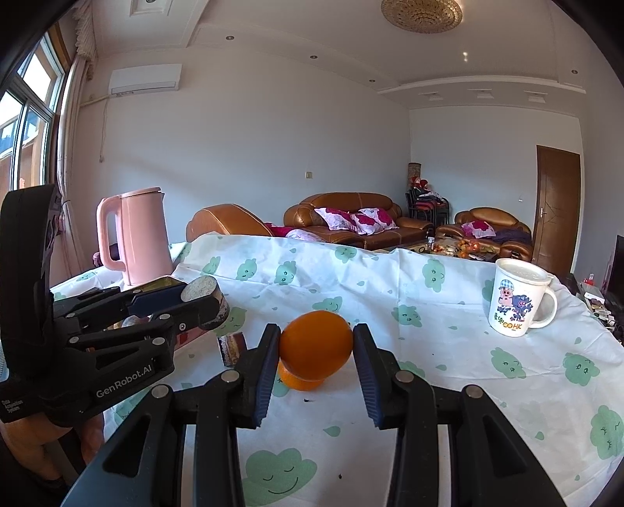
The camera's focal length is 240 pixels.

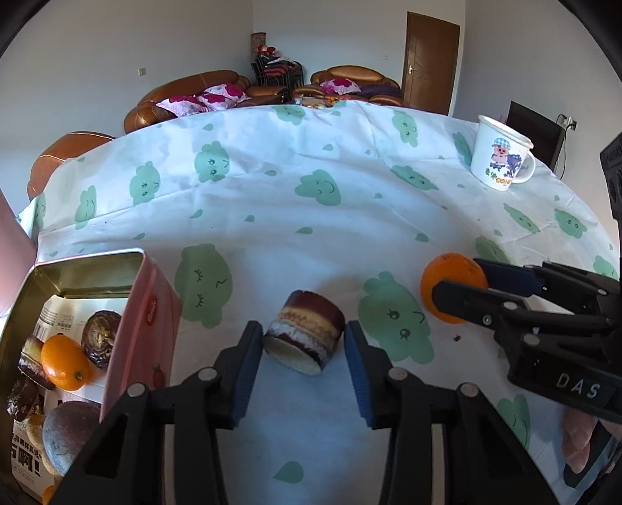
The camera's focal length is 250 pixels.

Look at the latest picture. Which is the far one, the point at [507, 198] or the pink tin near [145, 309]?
The point at [507, 198].

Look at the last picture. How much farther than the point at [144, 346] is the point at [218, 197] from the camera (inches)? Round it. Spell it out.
Five inches.

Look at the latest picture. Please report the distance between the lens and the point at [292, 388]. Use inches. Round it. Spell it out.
Four inches.

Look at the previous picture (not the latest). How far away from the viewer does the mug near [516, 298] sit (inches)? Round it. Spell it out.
Nine inches.

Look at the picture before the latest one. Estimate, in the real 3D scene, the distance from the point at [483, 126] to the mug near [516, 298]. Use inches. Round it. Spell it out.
One hundred seventy-nine inches.

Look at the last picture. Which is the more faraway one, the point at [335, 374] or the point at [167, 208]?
The point at [167, 208].

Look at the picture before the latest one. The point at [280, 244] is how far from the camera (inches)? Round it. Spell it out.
Twenty-one inches.

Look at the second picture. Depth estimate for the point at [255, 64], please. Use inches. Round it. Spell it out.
One hundred twenty-two inches.

